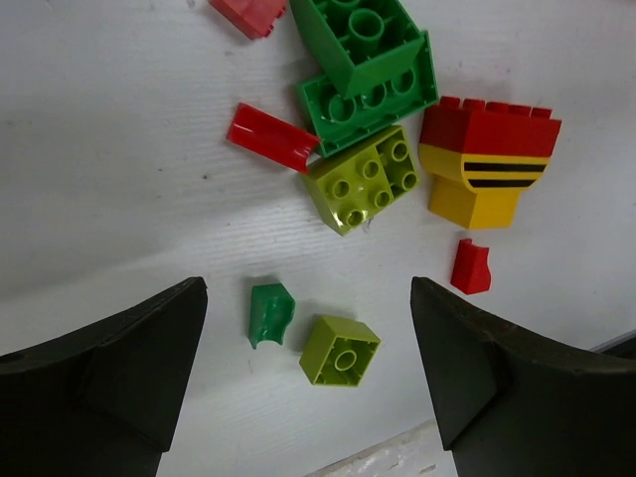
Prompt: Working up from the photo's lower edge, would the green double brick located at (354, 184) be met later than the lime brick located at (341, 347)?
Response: yes

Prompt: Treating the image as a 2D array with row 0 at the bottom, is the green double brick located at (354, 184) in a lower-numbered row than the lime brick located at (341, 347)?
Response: no

